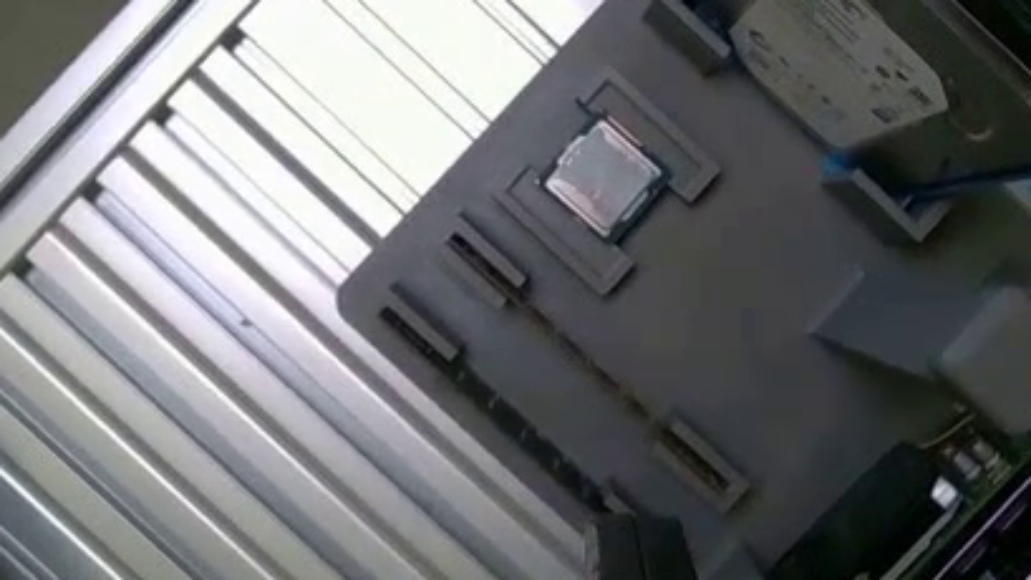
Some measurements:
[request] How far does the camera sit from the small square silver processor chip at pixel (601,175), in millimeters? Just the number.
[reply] 365
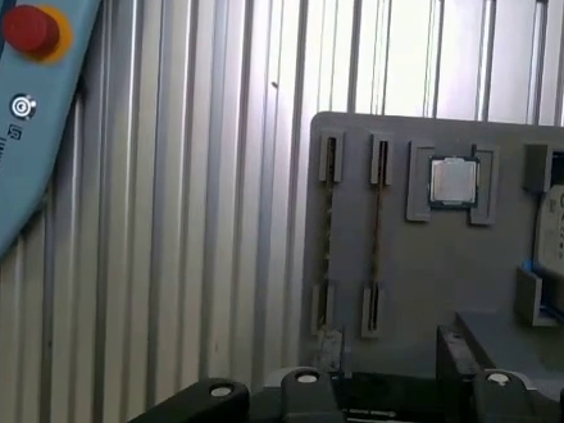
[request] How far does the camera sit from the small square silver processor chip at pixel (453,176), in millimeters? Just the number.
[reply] 363
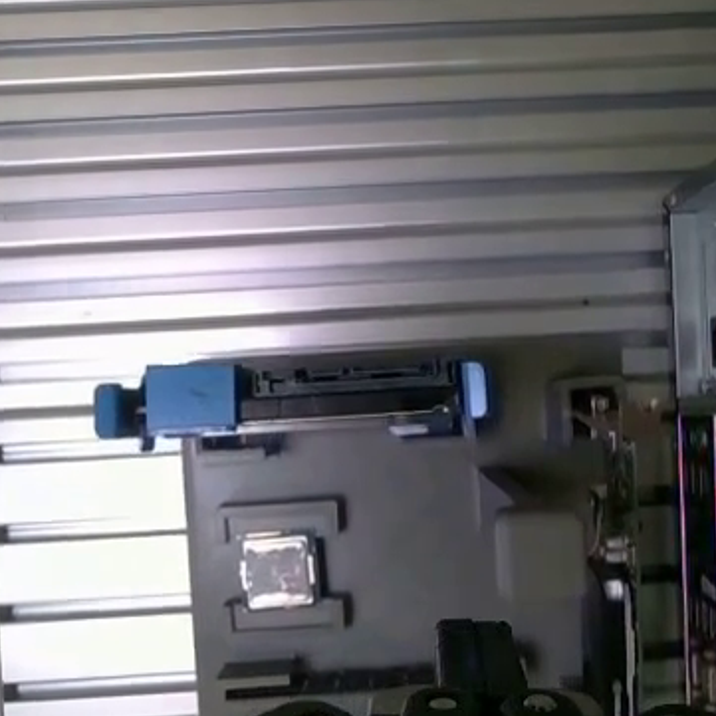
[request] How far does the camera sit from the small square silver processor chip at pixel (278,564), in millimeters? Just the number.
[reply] 369
